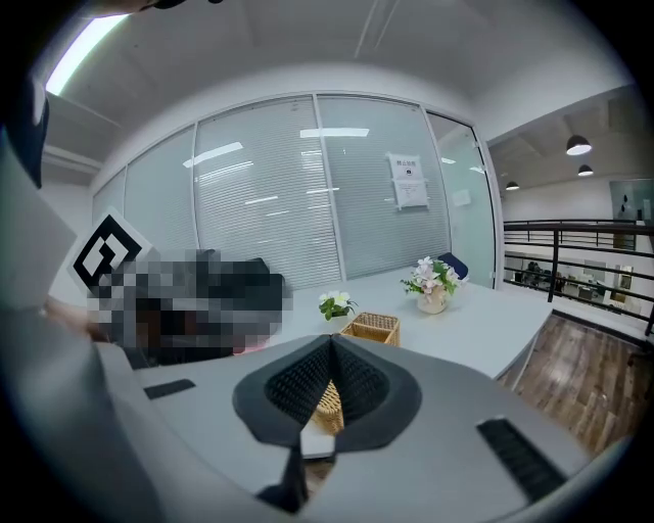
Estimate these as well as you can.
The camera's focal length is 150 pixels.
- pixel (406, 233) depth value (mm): 1193
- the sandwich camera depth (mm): can't see any sandwich
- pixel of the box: (372, 327)
